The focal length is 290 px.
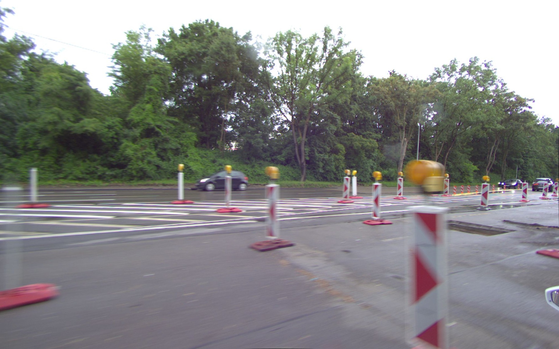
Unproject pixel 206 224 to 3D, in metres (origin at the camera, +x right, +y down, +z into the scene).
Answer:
(-2.08, 1.26, 7.90)

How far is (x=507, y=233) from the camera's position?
25.5ft

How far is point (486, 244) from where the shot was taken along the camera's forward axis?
645cm

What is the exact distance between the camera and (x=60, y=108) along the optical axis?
18783 mm

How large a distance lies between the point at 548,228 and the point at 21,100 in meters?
29.7

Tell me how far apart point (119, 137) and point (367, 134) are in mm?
28721

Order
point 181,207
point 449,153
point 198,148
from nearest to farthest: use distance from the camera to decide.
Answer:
point 181,207, point 198,148, point 449,153

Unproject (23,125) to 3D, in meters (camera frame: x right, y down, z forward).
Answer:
(-16.57, -3.18, 18.38)

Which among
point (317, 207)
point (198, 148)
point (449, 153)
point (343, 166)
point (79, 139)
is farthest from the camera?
point (449, 153)

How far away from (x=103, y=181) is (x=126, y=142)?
308 centimetres

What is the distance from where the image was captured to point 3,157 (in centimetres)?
1782

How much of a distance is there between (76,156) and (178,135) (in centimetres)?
817

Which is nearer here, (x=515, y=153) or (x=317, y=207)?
(x=317, y=207)

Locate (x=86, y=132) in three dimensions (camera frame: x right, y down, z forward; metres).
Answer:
(-12.97, -2.84, 19.06)

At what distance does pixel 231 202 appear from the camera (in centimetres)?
1237

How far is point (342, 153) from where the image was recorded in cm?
3819

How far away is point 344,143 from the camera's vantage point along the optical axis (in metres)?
38.2

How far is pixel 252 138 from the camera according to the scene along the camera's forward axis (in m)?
26.1

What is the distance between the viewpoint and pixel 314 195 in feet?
55.8

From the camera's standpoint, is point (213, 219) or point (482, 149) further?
point (482, 149)

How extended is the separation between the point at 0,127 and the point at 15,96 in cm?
311

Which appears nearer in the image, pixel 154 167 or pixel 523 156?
pixel 154 167

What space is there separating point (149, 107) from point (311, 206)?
17058mm
